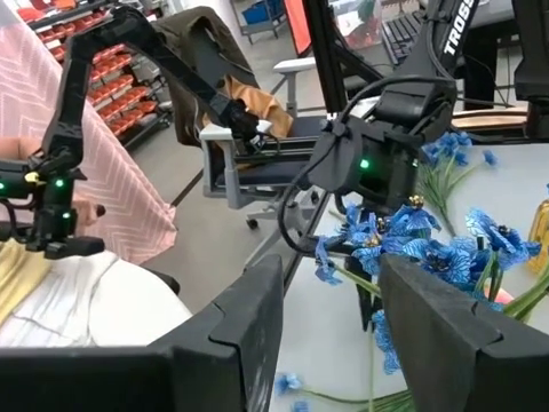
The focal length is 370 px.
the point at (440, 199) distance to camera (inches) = 23
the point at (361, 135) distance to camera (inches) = 13
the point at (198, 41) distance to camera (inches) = 63
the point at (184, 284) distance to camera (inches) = 79
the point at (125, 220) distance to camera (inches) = 87
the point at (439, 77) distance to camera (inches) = 14
